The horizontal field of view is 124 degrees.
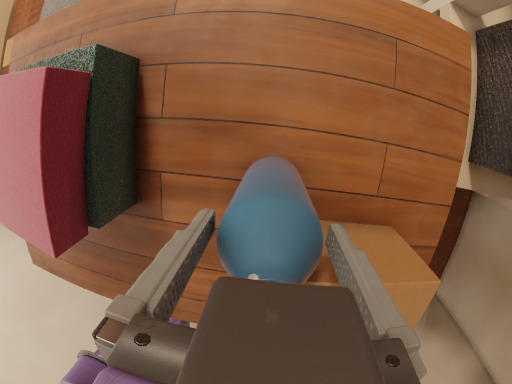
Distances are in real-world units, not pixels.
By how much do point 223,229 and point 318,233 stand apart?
5.5 centimetres

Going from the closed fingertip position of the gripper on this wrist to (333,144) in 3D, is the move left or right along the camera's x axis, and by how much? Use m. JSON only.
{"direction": "right", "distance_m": 0.081}

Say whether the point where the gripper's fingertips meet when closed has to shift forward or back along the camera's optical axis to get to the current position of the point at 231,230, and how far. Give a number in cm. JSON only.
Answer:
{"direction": "back", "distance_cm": 3.8}

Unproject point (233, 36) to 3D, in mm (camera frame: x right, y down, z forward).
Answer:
(-26, -183, 236)

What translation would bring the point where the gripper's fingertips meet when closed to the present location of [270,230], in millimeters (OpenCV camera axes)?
(-4, -6, -49)

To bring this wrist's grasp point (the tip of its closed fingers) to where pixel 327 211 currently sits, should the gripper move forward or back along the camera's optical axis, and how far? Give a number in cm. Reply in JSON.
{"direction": "forward", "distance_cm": 12.5}

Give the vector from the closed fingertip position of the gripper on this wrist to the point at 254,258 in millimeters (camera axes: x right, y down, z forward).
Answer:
(-12, 6, -59)

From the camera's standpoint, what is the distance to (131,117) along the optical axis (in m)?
0.26

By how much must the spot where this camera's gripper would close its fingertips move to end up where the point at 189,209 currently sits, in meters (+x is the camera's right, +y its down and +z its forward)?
(-0.099, -0.002, 0.139)

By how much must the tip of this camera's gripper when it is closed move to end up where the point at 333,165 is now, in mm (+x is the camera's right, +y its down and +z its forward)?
(82, -57, 107)

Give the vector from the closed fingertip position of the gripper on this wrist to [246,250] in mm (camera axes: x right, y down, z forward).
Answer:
(-16, 3, -53)

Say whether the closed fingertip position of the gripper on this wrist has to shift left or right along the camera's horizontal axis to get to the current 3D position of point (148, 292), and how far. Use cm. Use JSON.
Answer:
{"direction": "left", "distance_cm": 5.2}

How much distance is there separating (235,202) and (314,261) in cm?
5.9

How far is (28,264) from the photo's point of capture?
967 millimetres

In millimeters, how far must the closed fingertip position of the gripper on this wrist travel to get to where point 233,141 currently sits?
143

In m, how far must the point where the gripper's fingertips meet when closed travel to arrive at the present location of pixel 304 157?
0.13

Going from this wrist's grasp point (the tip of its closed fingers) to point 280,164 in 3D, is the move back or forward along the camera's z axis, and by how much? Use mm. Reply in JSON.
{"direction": "forward", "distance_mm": 62}

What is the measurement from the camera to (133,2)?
22.3 cm

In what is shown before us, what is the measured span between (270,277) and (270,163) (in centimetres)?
14.9

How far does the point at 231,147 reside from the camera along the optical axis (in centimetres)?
27.7
